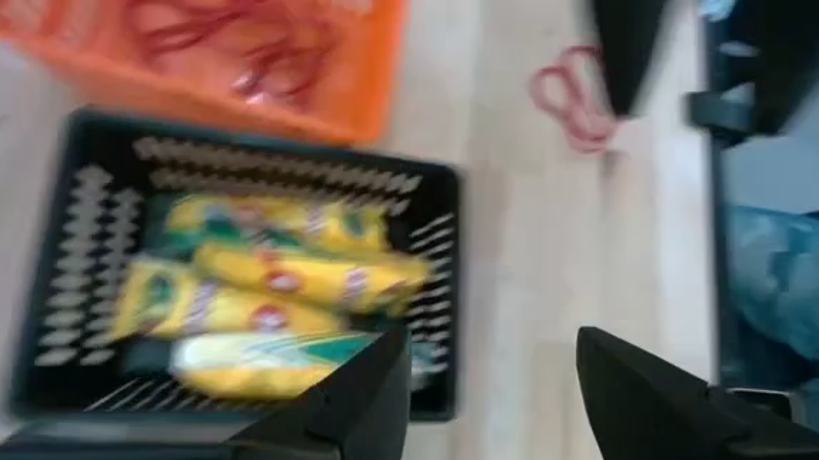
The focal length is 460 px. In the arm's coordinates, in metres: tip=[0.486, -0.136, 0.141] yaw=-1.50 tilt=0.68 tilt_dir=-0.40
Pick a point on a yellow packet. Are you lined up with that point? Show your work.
Yellow packet: pixel (296, 272)
Going straight down, the gripper lands at: (377, 362)
Error right in the picture ≈ -0.044 m
Error up in the picture ≈ 0.035 m
Picture right, in the arm's axes = (cos(yaw), sin(yaw)) = (cos(-1.50), sin(-1.50)) = (0.071, -0.997)
Picture up, in the arm's axes = (-sin(yaw), cos(yaw)) = (0.997, 0.071)
Move = error right × picture right + error up × picture up = -0.044 × (0.071, -0.997) + 0.035 × (0.997, 0.071) = (0.032, 0.046) m
New position = tip + move = (0.486, -0.136) + (0.032, 0.046) = (0.518, -0.090) m
Distance to move = √(0.032² + 0.046²) = 0.056 m
Lined up (within 0.02 m)? 0.056 ≥ 0.02, so no
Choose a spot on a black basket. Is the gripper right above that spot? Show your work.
Black basket: pixel (432, 200)
Going straight down, the gripper lands at: (377, 362)
Error right in the picture ≈ 0.016 m
Error up in the picture ≈ 0.076 m
Picture right, in the arm's axes = (cos(yaw), sin(yaw)) = (cos(-1.50), sin(-1.50)) = (0.071, -0.997)
Picture up, in the arm's axes = (-sin(yaw), cos(yaw)) = (0.997, 0.071)
Move = error right × picture right + error up × picture up = 0.016 × (0.071, -0.997) + 0.076 × (0.997, 0.071) = (0.077, -0.011) m
New position = tip + move = (0.486, -0.136) + (0.077, -0.011) = (0.563, -0.147) m
Distance to move = √(0.077² + (-0.011)²) = 0.078 m
Lined up (within 0.02 m)? 0.078 ≥ 0.02, so no
